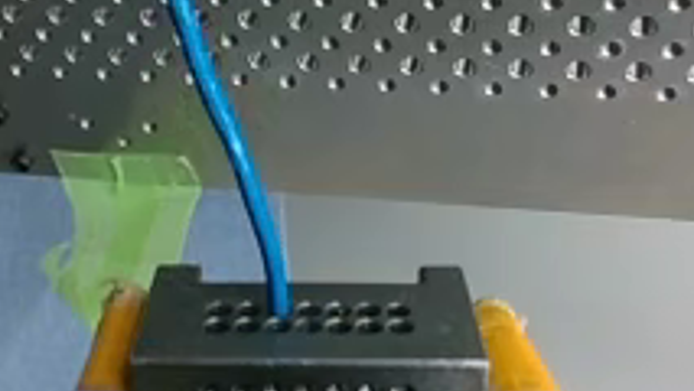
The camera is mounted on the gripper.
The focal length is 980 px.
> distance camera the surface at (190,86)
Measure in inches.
The surface at (190,86) sits about 15.6 inches away.
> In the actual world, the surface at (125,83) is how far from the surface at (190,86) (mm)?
Roughly 29 millimetres.
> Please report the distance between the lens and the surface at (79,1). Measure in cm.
That's 37.1 centimetres.
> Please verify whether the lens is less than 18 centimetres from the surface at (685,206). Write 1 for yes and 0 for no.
0
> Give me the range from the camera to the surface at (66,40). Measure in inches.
Looks like 15.3 inches.
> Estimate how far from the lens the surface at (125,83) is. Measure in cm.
It's about 40.0 centimetres away.
